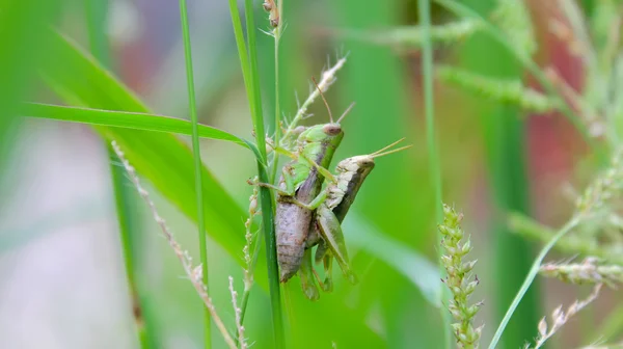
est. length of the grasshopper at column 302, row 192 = 32 millimeters
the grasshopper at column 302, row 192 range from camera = 168 millimeters
